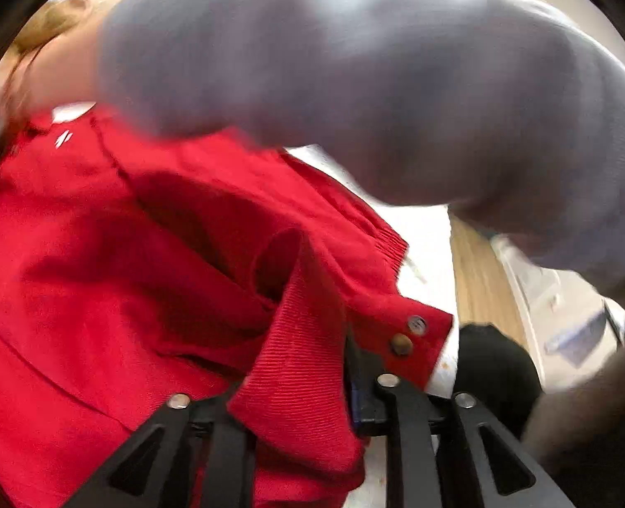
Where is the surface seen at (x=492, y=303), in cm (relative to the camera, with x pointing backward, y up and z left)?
(-150.2, -34.1, -131.2)

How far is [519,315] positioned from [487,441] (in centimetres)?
233.1

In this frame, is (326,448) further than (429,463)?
Yes

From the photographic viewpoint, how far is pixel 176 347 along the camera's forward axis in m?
0.104

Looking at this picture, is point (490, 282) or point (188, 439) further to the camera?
point (490, 282)

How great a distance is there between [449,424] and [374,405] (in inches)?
1.02

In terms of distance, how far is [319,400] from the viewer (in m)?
0.067

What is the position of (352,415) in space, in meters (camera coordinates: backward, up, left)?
(-0.067, -0.050, -0.012)

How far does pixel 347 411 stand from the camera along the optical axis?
0.232 ft

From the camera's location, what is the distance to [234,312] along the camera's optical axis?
0.113 meters

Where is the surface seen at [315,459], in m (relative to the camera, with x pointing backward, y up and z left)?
(-0.061, -0.064, -0.001)

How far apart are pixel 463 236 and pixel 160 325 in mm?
2480

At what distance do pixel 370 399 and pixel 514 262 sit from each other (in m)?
2.771

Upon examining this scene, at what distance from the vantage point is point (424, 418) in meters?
0.056

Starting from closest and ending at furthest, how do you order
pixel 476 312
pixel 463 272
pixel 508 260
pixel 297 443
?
pixel 297 443 < pixel 476 312 < pixel 463 272 < pixel 508 260

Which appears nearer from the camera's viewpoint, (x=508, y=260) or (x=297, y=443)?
(x=297, y=443)

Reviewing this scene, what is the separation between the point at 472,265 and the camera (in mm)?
1748

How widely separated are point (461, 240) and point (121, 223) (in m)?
2.351

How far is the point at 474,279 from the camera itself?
5.264ft

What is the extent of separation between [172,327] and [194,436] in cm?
6.3

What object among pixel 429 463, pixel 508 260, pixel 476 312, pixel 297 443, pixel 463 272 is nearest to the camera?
pixel 429 463

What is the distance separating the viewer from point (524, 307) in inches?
63.89

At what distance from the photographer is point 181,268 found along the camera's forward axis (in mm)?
114
